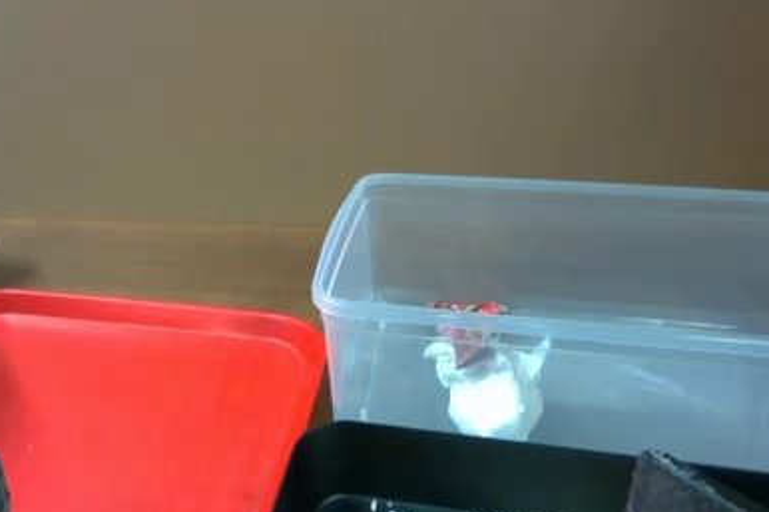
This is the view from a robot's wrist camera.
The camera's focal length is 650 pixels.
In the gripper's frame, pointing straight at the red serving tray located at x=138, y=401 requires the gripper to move down.
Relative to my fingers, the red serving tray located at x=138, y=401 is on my left.
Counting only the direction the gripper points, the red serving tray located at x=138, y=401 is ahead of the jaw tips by 250 millimetres.
